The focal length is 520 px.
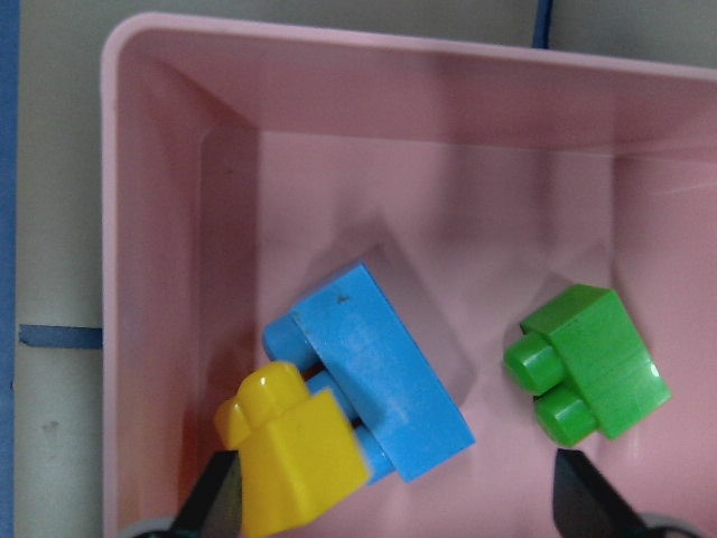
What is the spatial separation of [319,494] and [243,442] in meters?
0.04

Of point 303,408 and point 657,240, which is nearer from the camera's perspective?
point 303,408

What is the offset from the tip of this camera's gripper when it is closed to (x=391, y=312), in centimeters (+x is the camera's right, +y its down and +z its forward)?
(0.1, -4.0, 6.6)

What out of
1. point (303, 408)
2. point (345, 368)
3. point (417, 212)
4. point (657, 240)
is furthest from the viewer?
point (657, 240)

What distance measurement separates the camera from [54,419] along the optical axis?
0.24m

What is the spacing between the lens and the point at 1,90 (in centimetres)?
23.0

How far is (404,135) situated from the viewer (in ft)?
0.80

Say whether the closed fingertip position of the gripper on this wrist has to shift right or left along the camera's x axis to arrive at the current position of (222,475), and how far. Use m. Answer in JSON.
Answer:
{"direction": "left", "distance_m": 0.047}

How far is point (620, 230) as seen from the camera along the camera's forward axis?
27.6 centimetres

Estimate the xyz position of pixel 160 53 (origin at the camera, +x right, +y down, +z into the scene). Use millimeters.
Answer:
(-58, -63, 151)

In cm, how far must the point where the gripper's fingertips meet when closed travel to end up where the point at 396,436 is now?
7.3

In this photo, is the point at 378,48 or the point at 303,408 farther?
the point at 303,408

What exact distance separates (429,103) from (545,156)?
96 mm

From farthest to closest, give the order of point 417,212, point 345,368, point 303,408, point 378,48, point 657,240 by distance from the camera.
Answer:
1. point 657,240
2. point 417,212
3. point 345,368
4. point 303,408
5. point 378,48

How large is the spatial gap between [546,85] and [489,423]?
174mm

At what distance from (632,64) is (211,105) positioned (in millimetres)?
151

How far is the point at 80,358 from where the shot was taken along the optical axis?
0.802 ft

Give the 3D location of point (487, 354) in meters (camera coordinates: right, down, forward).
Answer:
(0.066, 0.044, 0.271)

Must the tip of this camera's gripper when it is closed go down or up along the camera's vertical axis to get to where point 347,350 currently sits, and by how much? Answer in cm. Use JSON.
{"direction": "up", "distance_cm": 2.3}

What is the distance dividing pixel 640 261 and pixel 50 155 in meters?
0.30

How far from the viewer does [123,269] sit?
148 mm

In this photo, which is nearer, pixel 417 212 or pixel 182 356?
pixel 182 356

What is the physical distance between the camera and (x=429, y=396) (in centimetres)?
23.2

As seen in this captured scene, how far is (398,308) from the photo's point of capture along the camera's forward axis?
0.859ft

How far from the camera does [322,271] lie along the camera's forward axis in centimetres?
25.4

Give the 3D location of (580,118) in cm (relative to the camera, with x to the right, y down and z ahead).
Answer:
(8.9, -6.2, 21.1)

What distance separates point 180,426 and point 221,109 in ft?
0.44
